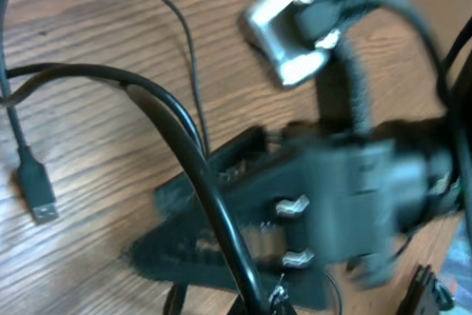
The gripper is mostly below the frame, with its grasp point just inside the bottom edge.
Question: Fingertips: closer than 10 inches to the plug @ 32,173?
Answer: Yes.

